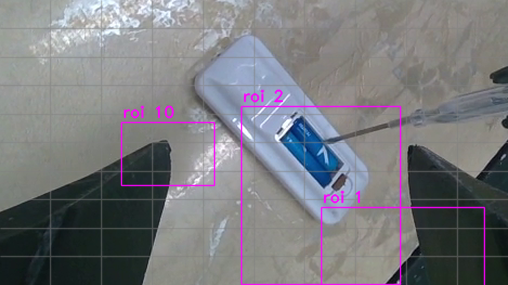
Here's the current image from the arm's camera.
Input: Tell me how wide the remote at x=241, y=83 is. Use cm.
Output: 4.8 centimeters
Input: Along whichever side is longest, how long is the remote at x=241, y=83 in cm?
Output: 12.8 centimeters
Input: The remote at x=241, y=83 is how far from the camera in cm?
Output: 24.2 centimeters
